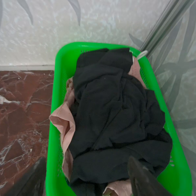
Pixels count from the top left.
Can you confirm the jaws are lined up with the bright green basket near (61,56) to within 33 mm? Return a boolean. Answer: false
Determine whether the crumpled black T-shirt near (116,110) is positioned to the right of the gripper in the frame. Return a boolean. Answer: true
What distance along the pointing axis separates the jaws from the crumpled black T-shirt near (116,110), in mm? Leave out the unit. Answer: 129
Given the gripper's current pointing direction, how far ahead of the fingertips is the bright green basket near (61,56), in mm? Leave out the unit. Answer: 252
